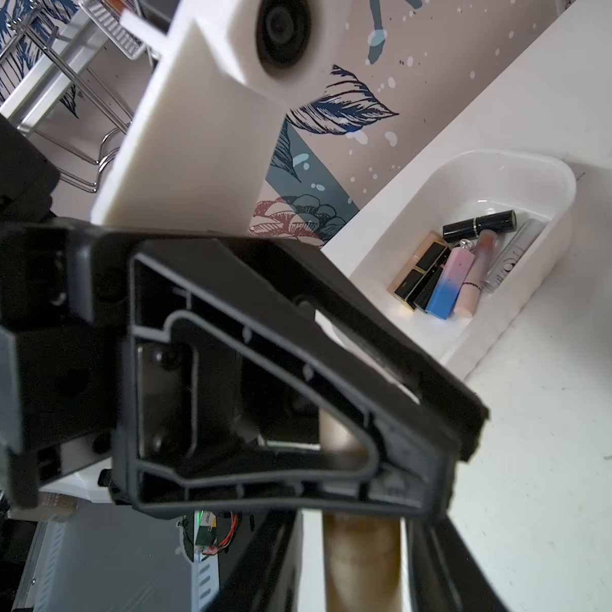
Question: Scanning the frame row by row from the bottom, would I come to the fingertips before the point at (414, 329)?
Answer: yes

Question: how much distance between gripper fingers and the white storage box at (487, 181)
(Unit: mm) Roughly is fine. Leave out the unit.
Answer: 368

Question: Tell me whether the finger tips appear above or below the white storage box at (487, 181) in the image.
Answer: below

